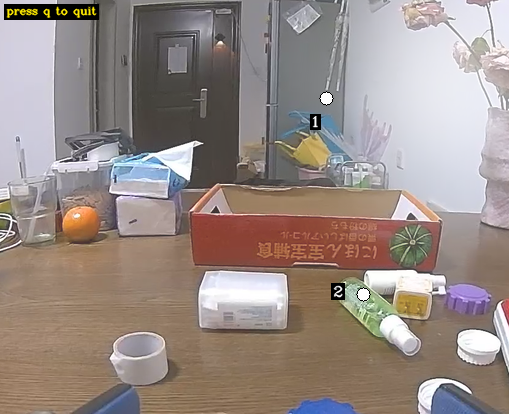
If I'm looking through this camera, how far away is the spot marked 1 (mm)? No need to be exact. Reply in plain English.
The z-distance from the camera to the spot marked 1 is 3326 millimetres.
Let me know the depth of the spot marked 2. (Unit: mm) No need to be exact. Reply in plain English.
In camera coordinates, the spot marked 2 has a depth of 439 millimetres.
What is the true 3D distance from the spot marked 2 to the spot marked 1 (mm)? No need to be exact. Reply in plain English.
Straight-line distance, the spot marked 2 to the spot marked 1: 3053 millimetres.
